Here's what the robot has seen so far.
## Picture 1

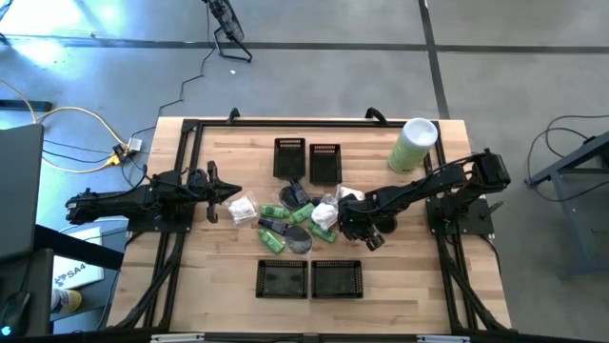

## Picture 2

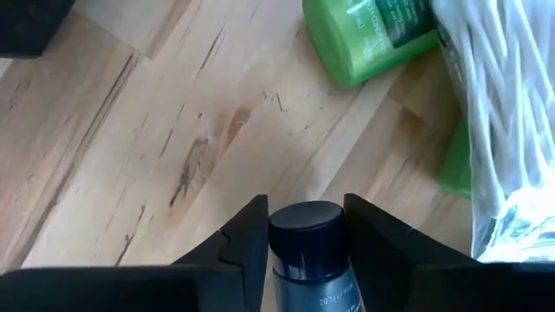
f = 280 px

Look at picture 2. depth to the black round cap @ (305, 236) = 8.5 cm
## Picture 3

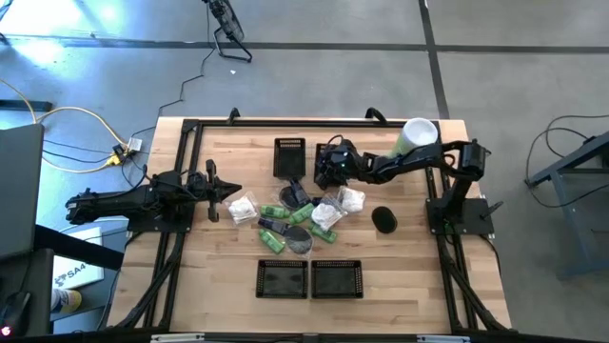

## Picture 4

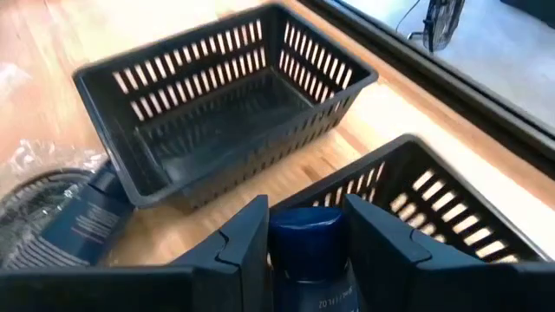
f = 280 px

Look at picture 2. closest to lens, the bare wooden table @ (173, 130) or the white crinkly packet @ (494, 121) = The white crinkly packet
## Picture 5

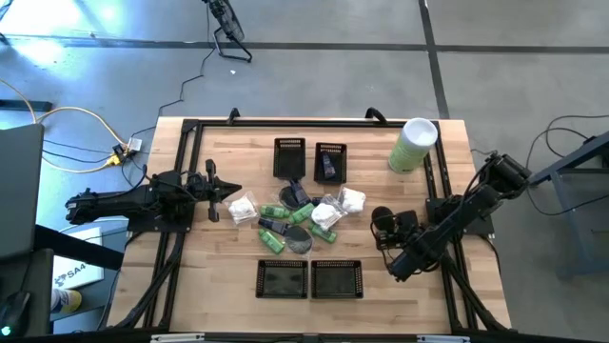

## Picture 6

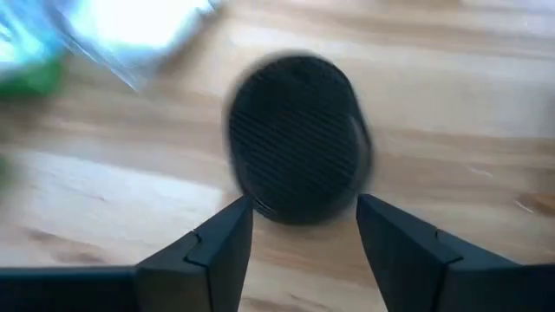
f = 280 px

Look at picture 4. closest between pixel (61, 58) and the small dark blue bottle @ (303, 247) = The small dark blue bottle @ (303, 247)
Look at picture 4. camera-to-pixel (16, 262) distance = 13.4 cm
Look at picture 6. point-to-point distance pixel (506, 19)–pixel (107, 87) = 25.7 cm
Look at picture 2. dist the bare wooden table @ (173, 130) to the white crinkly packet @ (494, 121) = 11.4 cm
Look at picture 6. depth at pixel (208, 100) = 17.8 cm
